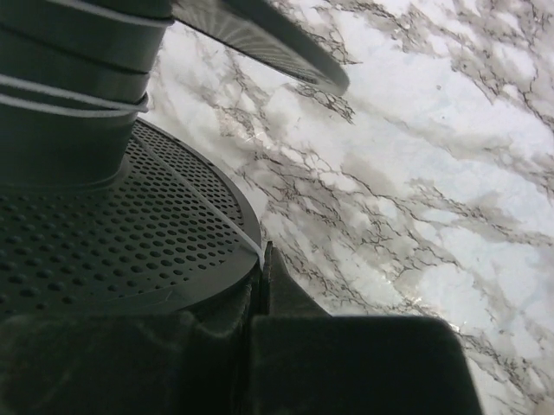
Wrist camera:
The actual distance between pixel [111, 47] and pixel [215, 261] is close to 2.6 inches.
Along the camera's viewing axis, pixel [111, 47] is 3.5 inches out.
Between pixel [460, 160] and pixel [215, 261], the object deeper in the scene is pixel [460, 160].
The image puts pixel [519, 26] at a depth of 11.6 inches.
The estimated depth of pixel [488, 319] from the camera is 10.8 inches.
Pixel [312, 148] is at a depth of 12.2 inches.
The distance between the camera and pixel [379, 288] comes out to 11.4 inches.
